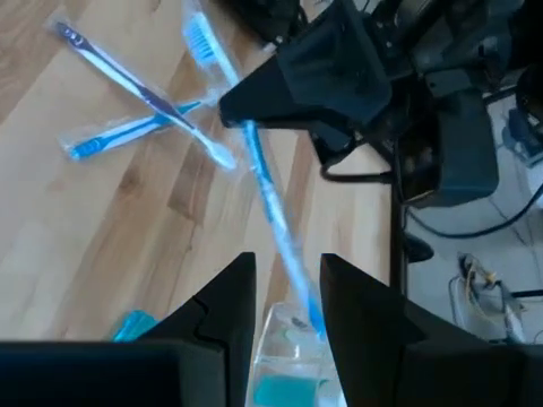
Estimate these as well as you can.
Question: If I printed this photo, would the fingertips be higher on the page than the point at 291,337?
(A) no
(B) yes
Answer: B

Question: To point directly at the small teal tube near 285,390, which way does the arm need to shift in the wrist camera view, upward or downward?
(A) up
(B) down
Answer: B

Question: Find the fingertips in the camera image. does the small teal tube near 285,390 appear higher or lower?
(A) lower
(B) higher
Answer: A

